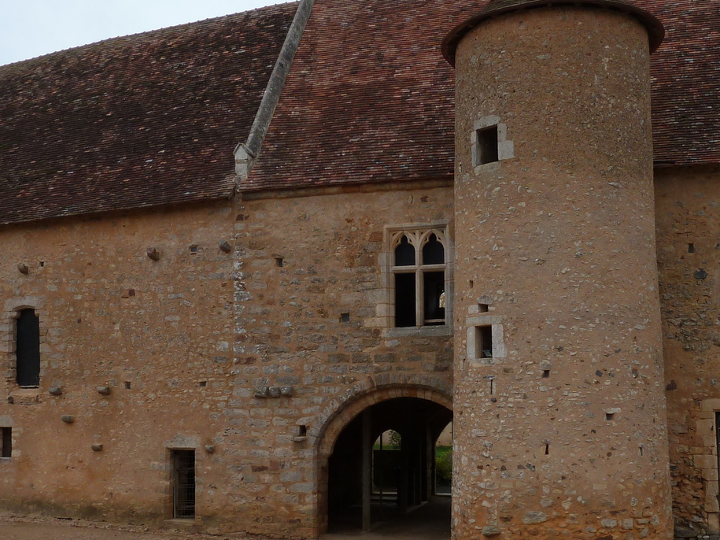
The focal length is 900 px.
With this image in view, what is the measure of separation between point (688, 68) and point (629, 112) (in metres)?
3.14

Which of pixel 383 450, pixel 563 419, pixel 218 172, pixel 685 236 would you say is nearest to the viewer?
pixel 563 419

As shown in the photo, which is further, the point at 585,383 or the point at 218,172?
the point at 218,172

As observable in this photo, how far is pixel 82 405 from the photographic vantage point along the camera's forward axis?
601 inches

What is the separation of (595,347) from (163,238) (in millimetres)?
7606

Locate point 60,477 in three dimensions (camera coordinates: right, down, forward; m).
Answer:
(-5.17, 3.58, 15.28)

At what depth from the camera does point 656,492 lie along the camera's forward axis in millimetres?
10726

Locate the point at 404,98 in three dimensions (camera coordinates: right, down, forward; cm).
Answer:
(73, -281, 1502)

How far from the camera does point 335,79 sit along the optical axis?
1600 cm

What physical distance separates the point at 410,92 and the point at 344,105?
1139 mm

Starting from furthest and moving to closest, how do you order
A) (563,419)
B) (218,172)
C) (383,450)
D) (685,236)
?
(383,450) > (218,172) > (685,236) > (563,419)

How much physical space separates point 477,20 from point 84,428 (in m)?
9.21

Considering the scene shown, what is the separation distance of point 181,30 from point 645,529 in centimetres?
1397

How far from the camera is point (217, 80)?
17.1 m

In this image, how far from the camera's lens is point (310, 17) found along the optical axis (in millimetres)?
17868

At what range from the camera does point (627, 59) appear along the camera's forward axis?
461 inches

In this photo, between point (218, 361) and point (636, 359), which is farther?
point (218, 361)

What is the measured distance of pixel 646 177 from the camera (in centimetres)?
1160

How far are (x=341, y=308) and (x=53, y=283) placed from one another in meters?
5.59

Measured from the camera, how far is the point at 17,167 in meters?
17.4

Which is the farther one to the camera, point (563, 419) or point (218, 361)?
point (218, 361)

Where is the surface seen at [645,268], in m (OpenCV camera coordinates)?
(3.54, -0.01, 11.26)

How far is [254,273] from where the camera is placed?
14.2 meters
